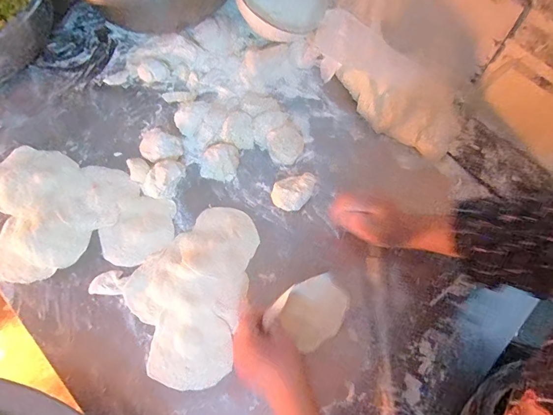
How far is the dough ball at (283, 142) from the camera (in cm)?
55.2
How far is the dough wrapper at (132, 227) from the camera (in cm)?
51.0
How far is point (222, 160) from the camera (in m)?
0.526
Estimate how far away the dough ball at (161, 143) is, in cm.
55.0
